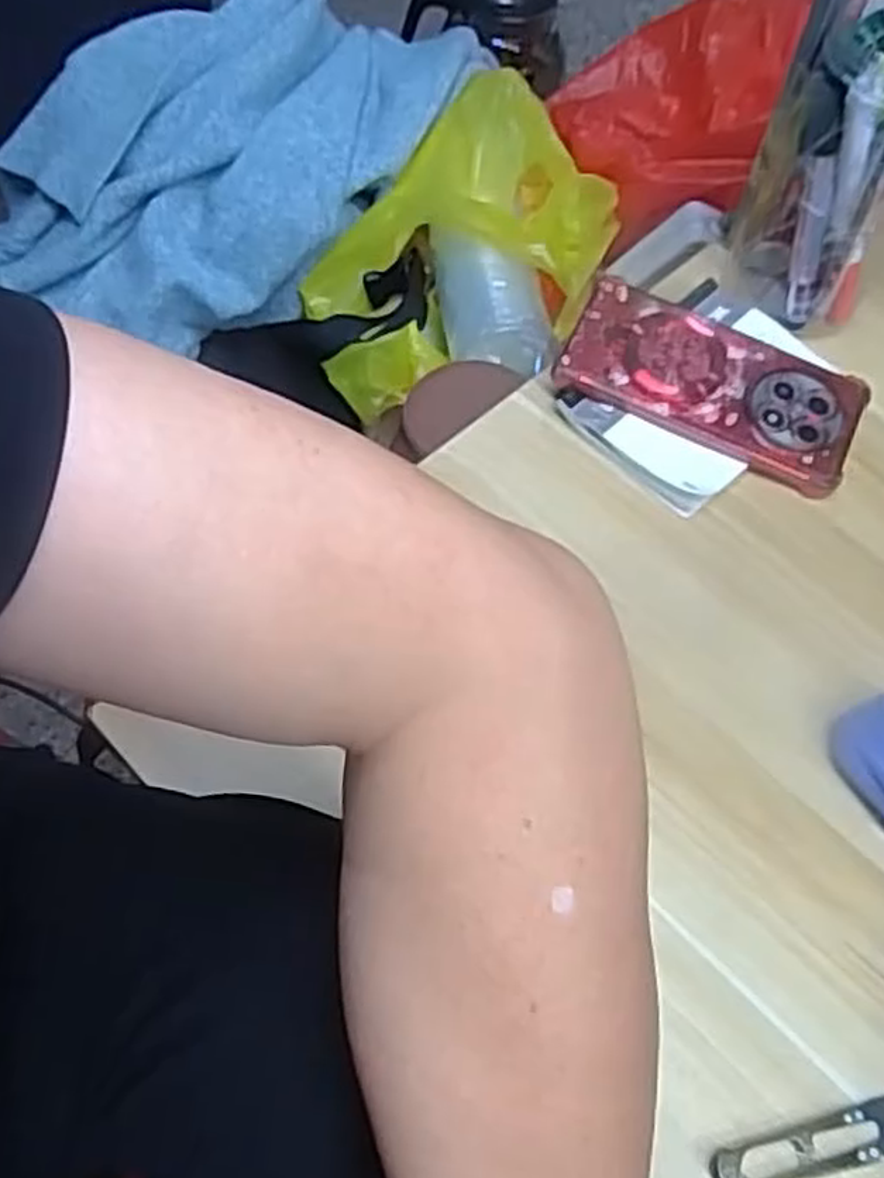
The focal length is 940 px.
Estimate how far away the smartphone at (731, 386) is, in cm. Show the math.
Edge pixels: (572, 332), (851, 442)
Physical size across the line of sight ≈ 17.0 cm
Size in pixels = √((851 − 572)² + (442 − 332)²) = 300 px
Depth = focal length × physical size ÷ size in pixels = 940 × 17.0 ÷ 300 = 53.3 cm
